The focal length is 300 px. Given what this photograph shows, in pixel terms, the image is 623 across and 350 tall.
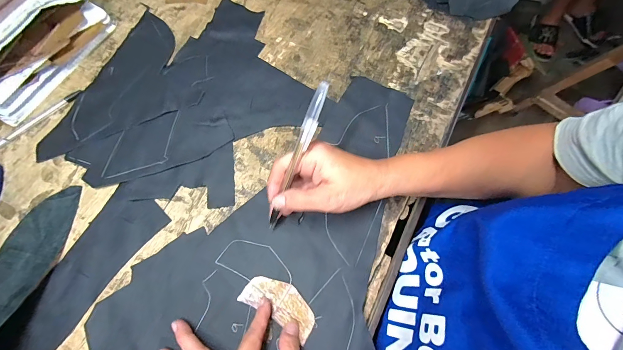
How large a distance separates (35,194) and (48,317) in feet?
0.464

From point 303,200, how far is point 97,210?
0.246 metres

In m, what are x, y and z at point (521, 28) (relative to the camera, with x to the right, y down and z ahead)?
(0.974, -0.682, 1.390)

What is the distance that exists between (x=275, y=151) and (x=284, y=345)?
0.680 ft

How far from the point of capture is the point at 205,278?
30.8cm

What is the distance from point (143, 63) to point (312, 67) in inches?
9.01

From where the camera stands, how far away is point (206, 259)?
12.46 inches

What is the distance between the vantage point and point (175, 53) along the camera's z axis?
1.376ft

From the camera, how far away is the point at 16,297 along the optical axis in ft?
0.939

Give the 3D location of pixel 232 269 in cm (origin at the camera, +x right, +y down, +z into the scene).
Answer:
(-8.2, 9.9, 31.2)

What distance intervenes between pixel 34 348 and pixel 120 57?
0.353 metres

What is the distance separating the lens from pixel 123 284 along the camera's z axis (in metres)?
0.307

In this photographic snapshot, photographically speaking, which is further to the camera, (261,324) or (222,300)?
(222,300)

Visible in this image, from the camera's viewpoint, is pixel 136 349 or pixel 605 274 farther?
pixel 136 349

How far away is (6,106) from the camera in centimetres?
37.4

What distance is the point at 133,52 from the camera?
0.414 metres

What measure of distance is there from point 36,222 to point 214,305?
0.737 ft

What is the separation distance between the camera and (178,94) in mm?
389

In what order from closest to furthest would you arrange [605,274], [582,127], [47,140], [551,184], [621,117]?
[605,274] → [621,117] → [582,127] → [551,184] → [47,140]

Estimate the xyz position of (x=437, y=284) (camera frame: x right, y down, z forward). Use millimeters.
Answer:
(116, 101, 276)

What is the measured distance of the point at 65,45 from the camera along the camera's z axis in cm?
38.8

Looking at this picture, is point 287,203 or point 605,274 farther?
point 287,203

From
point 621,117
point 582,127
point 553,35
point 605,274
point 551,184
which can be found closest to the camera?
point 605,274
